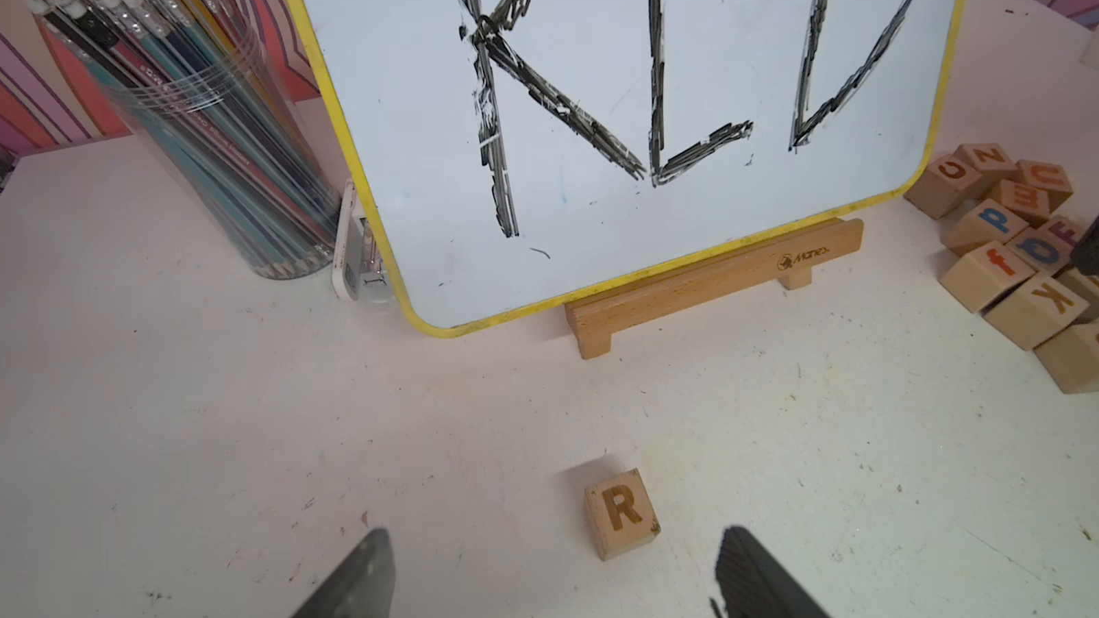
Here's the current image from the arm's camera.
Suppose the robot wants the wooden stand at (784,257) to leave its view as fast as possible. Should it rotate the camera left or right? Left
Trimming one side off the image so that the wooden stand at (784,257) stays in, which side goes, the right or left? Left
